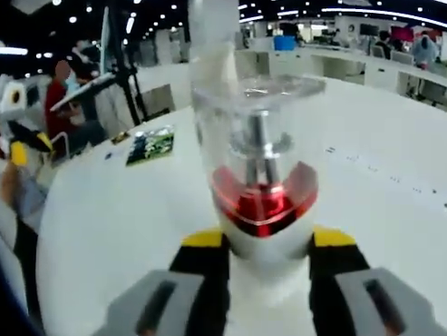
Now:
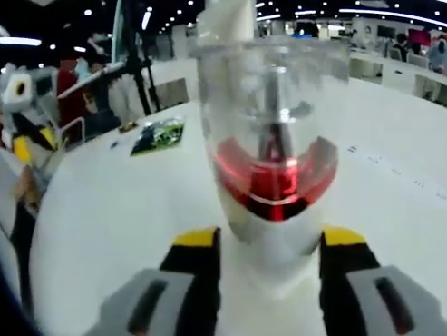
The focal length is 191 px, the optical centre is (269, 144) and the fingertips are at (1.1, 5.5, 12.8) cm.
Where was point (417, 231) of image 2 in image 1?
[398, 225]
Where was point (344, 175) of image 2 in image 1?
[327, 184]
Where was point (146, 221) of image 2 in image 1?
[147, 228]
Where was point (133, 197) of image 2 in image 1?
[132, 207]
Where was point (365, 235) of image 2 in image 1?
[354, 236]
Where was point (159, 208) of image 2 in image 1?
[158, 216]
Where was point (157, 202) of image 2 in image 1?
[156, 210]
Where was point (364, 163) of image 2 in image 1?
[344, 163]
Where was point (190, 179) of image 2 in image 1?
[185, 186]
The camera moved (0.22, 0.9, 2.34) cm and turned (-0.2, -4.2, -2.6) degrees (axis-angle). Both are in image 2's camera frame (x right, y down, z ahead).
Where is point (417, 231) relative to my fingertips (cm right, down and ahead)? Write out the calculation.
Same point in image 1: (398, 225)
Lens distortion: too large to triangulate
Depth by eye ~ 15.6 cm
Right of the camera ~ 17.4 cm
Down from the camera ~ 10.2 cm
From the fingertips = (right, down, depth) - fingertips = (17.4, 10.2, 15.6) - (1.1, 5.5, 12.8) = (16.3, 4.7, 2.8) cm
Would the fingertips close on that exact spot? no
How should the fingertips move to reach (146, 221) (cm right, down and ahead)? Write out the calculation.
Same point in image 1: (147, 228)
Lens distortion: too large to triangulate
Depth by eye ~ 20.5 cm
Right of the camera ~ -16.8 cm
Down from the camera ~ 10.4 cm
From the fingertips = (right, down, depth) - fingertips = (-16.8, 10.4, 20.5) - (1.1, 5.5, 12.8) = (-17.9, 4.9, 7.7) cm
Would the fingertips close on that exact spot? no
